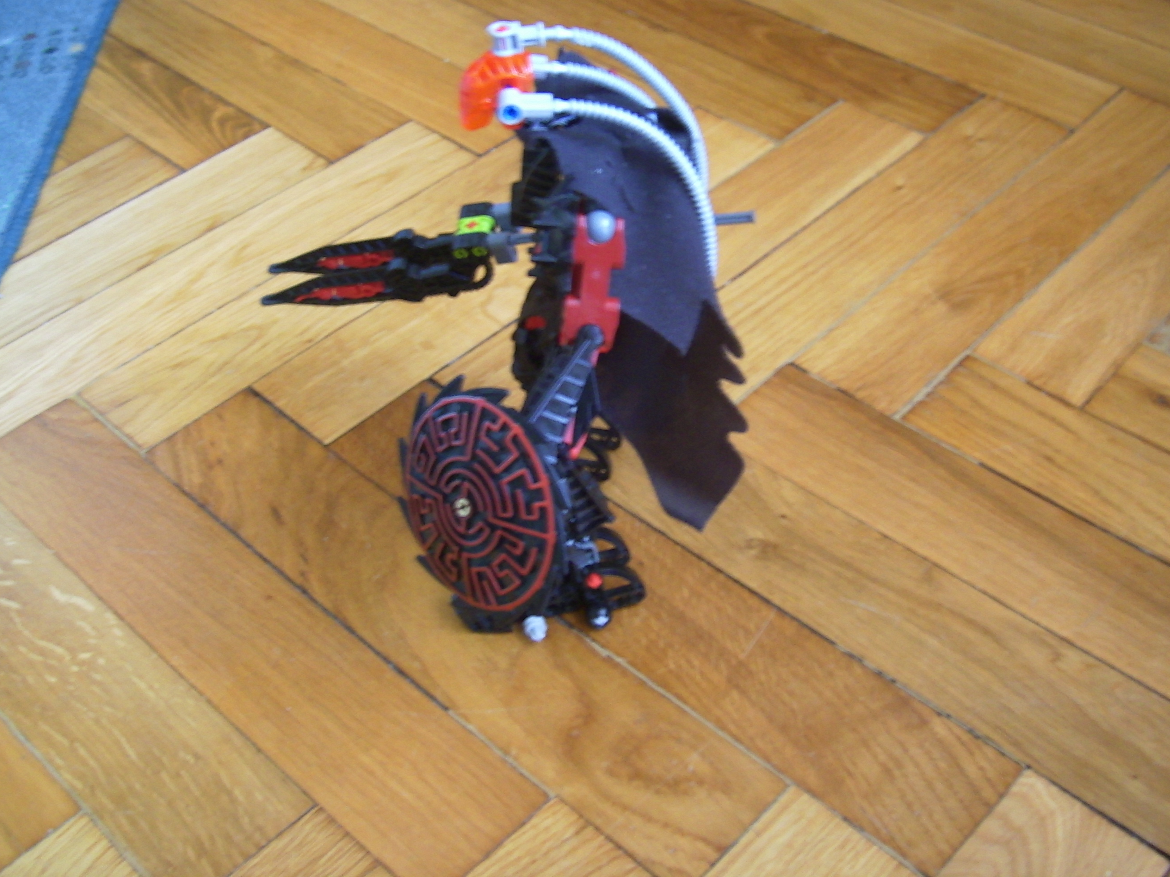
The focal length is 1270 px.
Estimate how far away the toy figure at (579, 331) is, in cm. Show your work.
Opposite edges: (751, 213), (426, 570)
Real size ≈ 17.3 cm
Size in pixels = √((751 - 426)² + (570 - 213)²) = 483 px
Depth = focal length × real size / size in pixels = 1270 × 17.3 / 483 = 45.5 cm
